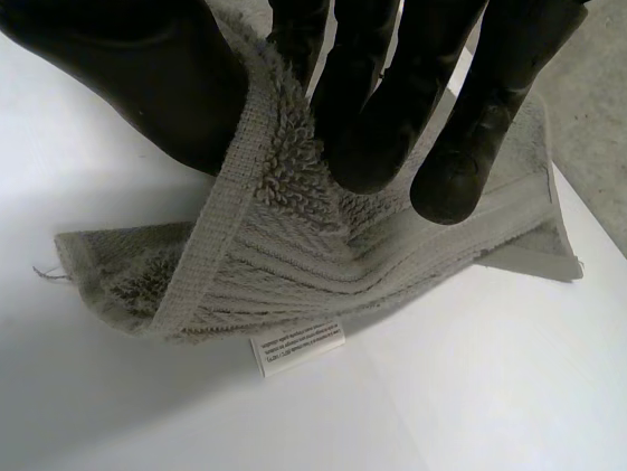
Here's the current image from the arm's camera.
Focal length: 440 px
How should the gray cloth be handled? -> Grip it gently away from the loose thread so that it doesn't snag or unravel.
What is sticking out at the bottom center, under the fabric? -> A white label with printed text
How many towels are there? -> One towel
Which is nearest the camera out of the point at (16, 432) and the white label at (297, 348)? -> the point at (16, 432)
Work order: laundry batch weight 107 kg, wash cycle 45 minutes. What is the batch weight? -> The laundry batch weighs 107 kg.
